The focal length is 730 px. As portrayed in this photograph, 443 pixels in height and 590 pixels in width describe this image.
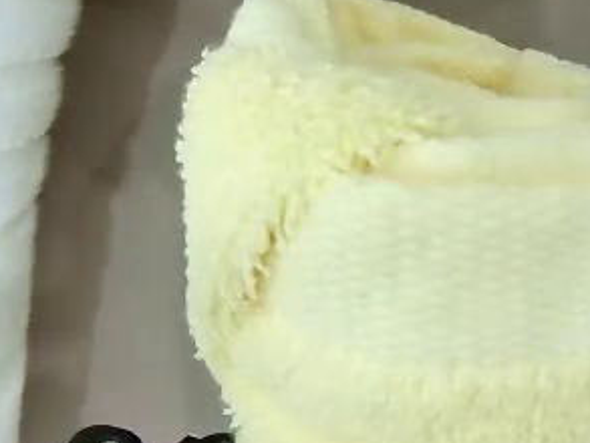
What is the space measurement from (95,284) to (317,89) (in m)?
0.143

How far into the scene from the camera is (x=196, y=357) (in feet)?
0.675

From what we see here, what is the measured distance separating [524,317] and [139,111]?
0.437 ft

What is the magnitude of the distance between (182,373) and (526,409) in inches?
5.50

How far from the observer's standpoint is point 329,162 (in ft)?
0.271

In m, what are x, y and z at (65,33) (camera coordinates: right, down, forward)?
(-0.054, -0.042, 0.159)

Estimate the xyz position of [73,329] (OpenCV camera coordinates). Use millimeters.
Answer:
(-69, 33, 217)

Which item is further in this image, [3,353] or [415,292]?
[3,353]

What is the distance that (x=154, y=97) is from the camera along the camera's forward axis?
18.8 cm

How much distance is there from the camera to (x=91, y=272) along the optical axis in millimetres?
209

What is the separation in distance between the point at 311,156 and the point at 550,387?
0.136 ft

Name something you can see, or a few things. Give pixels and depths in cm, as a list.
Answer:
- pale yellow towel (431, 290): 8.2 cm

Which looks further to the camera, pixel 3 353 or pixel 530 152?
pixel 3 353

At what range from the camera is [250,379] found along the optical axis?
0.095 m

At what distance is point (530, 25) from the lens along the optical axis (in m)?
0.155

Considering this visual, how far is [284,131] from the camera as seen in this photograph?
8.6cm

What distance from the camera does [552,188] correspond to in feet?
0.260
